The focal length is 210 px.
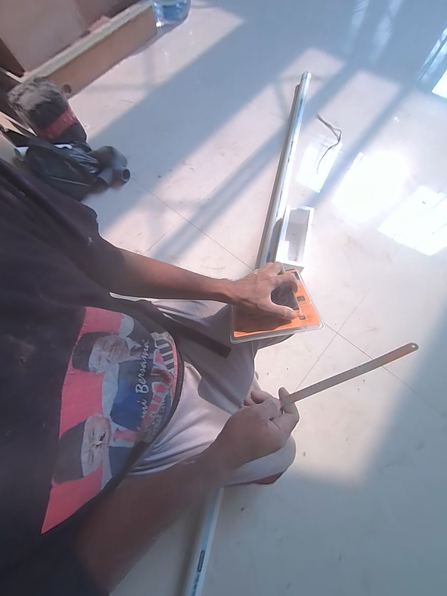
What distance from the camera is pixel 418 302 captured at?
0.819m

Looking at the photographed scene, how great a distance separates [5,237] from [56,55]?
180.4 centimetres

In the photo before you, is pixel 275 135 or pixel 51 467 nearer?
pixel 51 467

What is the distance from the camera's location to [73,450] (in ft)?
0.652

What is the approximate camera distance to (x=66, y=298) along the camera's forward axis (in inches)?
8.24

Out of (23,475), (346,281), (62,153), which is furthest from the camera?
(62,153)

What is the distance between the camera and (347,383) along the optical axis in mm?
752

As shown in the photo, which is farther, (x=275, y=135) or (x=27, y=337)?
(x=275, y=135)

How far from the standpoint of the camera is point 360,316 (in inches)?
31.36

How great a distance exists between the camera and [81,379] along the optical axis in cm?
22.3

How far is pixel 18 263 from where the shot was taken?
17.9 cm

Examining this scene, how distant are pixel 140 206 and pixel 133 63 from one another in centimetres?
123.3

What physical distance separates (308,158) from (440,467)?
1.276 metres

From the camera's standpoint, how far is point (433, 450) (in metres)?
0.641

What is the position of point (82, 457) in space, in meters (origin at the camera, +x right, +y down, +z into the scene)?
(-0.136, 0.154, 0.205)

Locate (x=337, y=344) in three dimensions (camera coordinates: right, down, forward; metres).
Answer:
(0.412, 0.170, 0.773)

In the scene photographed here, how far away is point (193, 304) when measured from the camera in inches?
19.93

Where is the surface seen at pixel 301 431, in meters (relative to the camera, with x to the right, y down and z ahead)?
(0.258, 0.439, 0.703)

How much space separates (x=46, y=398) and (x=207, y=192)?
1028 millimetres

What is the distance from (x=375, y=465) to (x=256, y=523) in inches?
15.75

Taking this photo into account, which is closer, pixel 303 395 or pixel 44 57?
pixel 303 395

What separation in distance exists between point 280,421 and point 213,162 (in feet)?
3.812

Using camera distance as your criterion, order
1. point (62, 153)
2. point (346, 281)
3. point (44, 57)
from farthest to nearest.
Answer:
point (44, 57)
point (62, 153)
point (346, 281)
